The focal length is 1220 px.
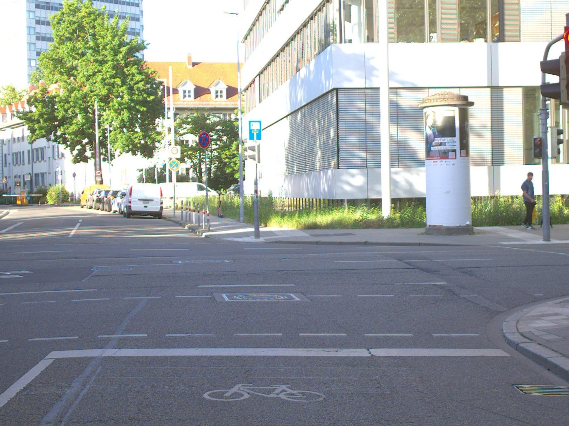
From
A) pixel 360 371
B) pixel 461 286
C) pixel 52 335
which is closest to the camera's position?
pixel 360 371

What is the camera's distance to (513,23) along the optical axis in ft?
157

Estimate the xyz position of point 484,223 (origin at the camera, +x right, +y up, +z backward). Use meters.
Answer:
(6.55, -0.36, -39.84)

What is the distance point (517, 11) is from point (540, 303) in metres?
33.2

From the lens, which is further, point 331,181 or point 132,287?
point 331,181

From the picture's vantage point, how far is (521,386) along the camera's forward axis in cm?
982

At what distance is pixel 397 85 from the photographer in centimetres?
4310

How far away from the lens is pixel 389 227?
4004 cm

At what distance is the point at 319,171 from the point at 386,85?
8.91m

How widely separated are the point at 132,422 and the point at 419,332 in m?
5.68

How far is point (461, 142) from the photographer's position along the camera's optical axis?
36.0m

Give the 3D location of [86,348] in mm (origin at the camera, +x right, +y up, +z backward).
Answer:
(-1929, -1316, -11887)

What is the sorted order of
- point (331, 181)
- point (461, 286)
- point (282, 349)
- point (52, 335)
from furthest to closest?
point (331, 181) > point (461, 286) > point (52, 335) > point (282, 349)

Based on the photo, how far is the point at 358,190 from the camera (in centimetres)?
4694

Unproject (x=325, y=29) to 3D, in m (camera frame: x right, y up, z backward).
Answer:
(1.80, 8.07, -53.83)

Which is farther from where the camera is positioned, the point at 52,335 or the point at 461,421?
the point at 52,335

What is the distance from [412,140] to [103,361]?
3717 centimetres

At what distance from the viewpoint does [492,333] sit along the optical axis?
13.1 meters

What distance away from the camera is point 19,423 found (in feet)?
26.6

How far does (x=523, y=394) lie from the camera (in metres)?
9.45

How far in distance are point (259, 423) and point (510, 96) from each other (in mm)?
40908

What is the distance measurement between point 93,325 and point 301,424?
6.09 m

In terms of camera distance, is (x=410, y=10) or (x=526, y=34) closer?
(x=526, y=34)
